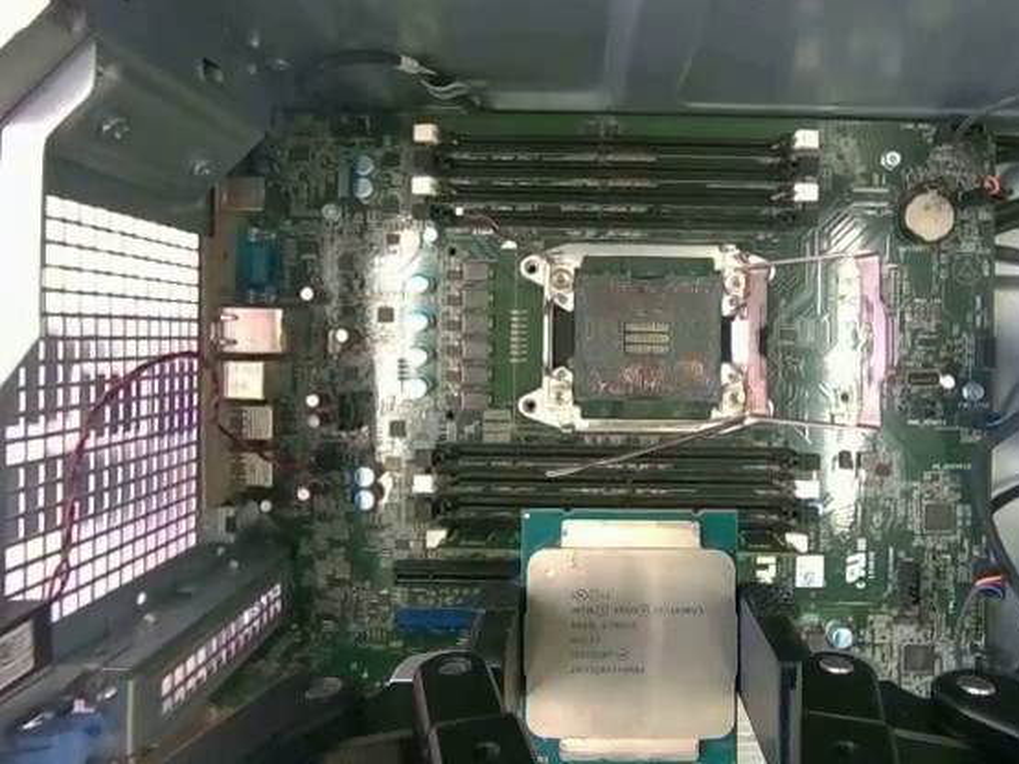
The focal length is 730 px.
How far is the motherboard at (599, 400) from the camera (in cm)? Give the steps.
Physical span: about 30.1 cm
Opposite edges: (225, 397), (988, 405)
Apparent span = sqrt((988 - 225)^2 + (405 - 397)^2) = 763 px
Distance = focal length * physical span / apparent span = 730 * 30.1 / 763 = 28.8 cm
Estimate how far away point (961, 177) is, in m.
0.30
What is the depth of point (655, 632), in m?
0.14
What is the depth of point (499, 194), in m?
0.29
